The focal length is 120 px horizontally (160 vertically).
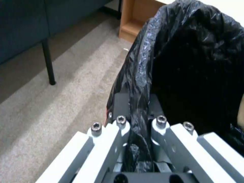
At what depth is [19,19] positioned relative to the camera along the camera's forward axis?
0.360 metres

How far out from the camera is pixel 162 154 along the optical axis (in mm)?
88

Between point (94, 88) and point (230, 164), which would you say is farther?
point (94, 88)

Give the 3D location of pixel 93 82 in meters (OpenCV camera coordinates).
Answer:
(-0.152, -0.038, 0.665)

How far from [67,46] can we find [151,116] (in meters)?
0.866

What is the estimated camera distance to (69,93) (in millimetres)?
590

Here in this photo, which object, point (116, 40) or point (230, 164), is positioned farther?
point (116, 40)

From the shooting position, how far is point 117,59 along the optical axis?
831 mm

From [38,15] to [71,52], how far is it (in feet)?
1.278

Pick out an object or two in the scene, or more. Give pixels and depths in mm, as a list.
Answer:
- black bag (190, 63): 189 mm

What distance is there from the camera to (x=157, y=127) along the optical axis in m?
0.087

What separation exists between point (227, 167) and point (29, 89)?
68.9cm

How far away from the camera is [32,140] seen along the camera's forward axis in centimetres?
43.1

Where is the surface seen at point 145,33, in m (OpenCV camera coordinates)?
(0.024, -0.044, 0.125)

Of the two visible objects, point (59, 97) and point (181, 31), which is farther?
point (59, 97)

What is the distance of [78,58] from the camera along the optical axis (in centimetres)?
77.5

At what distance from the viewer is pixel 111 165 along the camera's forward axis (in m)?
0.074

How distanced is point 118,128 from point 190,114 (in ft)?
0.606
